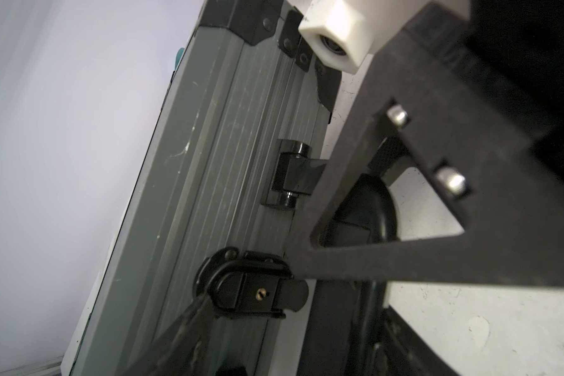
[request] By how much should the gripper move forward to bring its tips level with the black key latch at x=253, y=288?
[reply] Roughly 0.011 m.
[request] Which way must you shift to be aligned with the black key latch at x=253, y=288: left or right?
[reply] Pretty sure it's left.
